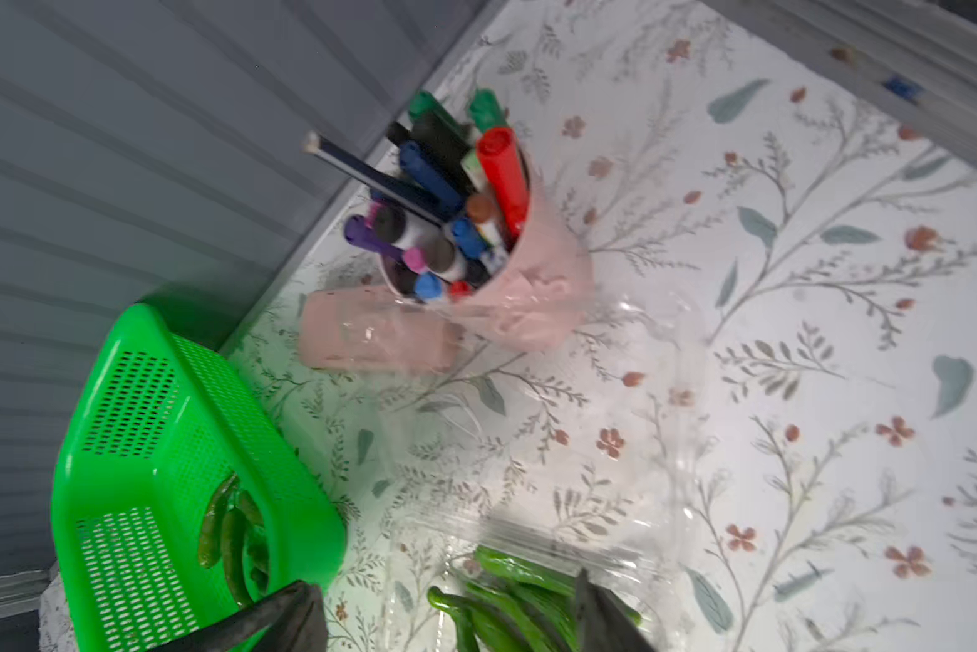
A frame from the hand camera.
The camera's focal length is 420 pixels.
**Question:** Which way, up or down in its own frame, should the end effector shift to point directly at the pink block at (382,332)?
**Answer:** Shift down.

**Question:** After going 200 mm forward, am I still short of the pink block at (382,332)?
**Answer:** yes

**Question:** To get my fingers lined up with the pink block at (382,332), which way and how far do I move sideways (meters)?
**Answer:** Maybe 0.063 m to the left.

